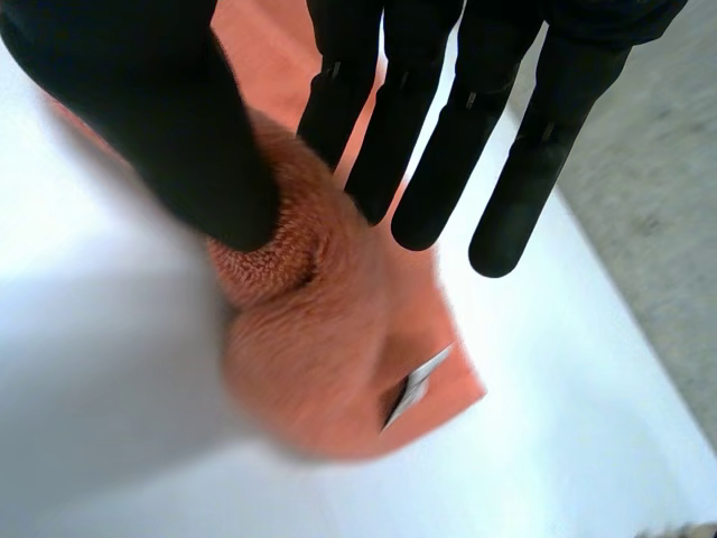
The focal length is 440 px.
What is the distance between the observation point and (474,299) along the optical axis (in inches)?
12.60

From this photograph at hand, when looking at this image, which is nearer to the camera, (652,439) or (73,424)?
(73,424)

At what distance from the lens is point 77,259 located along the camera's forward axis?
0.158 m

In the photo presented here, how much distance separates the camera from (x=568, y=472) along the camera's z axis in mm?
289

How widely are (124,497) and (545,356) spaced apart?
0.307 metres

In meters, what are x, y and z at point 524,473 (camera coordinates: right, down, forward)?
(0.101, 0.123, 0.259)

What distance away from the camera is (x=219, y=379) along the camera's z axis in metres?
0.168

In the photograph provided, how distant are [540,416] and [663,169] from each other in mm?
414

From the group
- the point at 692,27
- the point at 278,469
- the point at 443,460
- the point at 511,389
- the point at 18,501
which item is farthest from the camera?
the point at 692,27

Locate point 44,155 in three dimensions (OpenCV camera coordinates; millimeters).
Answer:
(-119, -42, 167)

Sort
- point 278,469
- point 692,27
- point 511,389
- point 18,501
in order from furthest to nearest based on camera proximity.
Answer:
point 692,27 > point 511,389 > point 278,469 > point 18,501

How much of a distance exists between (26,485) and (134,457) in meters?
0.028

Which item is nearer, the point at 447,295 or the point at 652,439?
the point at 447,295

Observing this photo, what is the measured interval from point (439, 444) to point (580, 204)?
500mm

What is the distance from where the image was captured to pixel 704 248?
1.691ft

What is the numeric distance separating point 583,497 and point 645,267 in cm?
38.1

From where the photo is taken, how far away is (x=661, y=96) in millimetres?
539

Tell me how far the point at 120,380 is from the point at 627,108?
0.646 meters

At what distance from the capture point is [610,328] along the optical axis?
484 millimetres

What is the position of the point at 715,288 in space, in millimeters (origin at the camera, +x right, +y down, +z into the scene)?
(421, 27, 509)

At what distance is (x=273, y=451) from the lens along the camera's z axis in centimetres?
16.8

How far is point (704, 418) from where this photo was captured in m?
0.521
